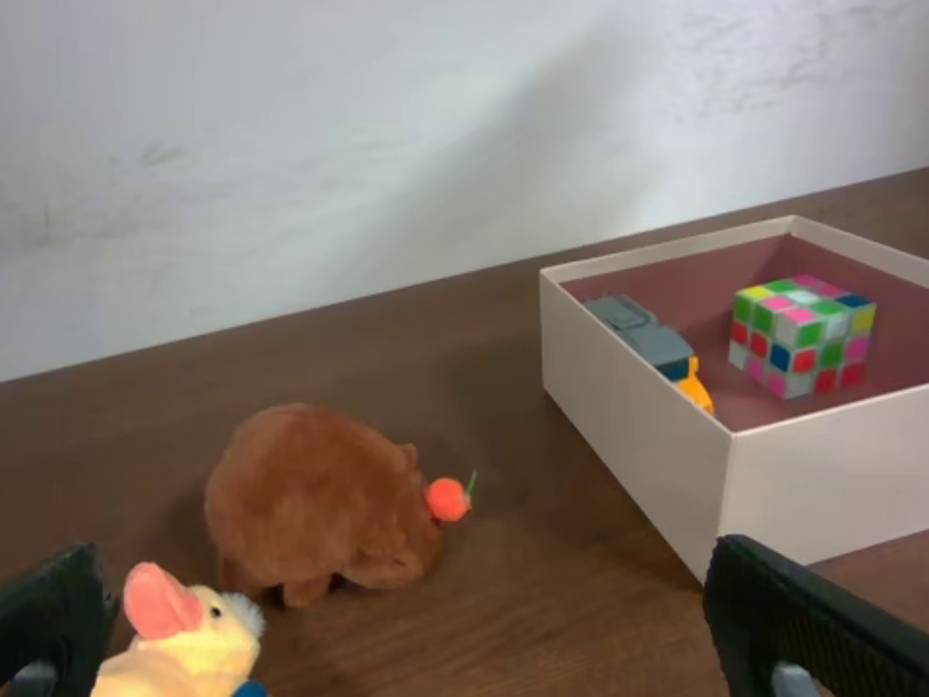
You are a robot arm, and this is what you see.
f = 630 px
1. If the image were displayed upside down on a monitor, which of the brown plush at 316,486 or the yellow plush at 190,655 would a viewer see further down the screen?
the brown plush
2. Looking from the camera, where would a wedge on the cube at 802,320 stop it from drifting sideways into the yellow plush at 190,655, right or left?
left
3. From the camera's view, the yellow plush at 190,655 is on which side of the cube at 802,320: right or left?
left
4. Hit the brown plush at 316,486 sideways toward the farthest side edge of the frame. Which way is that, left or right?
right
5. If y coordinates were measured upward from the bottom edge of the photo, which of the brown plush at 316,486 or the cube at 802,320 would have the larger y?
the cube
